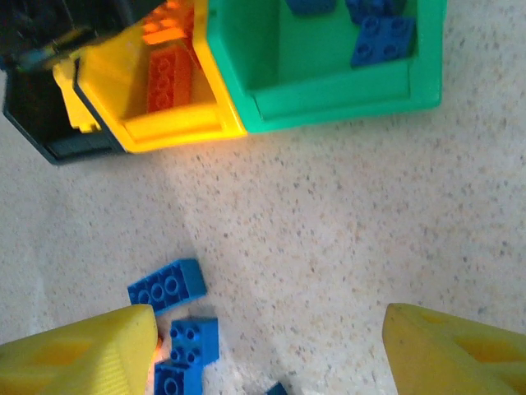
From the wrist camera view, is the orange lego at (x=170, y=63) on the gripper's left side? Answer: Yes.
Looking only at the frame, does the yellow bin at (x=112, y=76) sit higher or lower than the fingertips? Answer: In the frame, the yellow bin at (x=112, y=76) appears higher than the fingertips.
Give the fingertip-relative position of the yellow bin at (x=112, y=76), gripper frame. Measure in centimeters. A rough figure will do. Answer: About 13cm left, 5cm up and 21cm forward.
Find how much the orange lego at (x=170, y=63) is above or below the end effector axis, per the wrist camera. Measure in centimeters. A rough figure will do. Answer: Approximately 6cm up.
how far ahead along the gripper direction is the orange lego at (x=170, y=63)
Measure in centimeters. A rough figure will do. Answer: Roughly 23cm.
